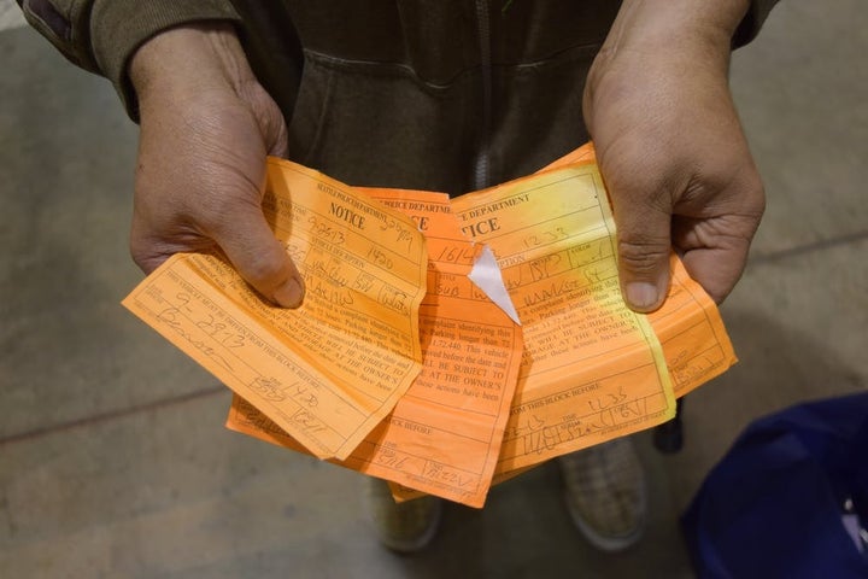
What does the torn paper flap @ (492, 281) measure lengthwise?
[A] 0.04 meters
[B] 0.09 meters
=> [A] 0.04 meters
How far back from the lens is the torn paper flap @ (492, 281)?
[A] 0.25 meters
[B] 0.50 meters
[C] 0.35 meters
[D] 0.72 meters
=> [B] 0.50 meters
